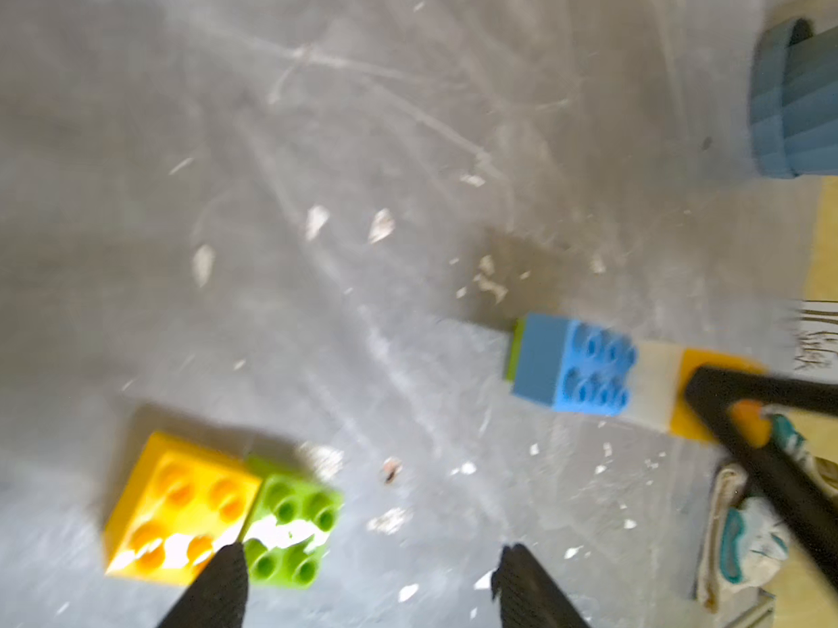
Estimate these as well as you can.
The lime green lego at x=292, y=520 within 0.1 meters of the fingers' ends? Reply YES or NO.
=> YES
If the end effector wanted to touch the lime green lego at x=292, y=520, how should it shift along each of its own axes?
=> 0.024 meters left; 0.032 meters down; 0.039 meters forward
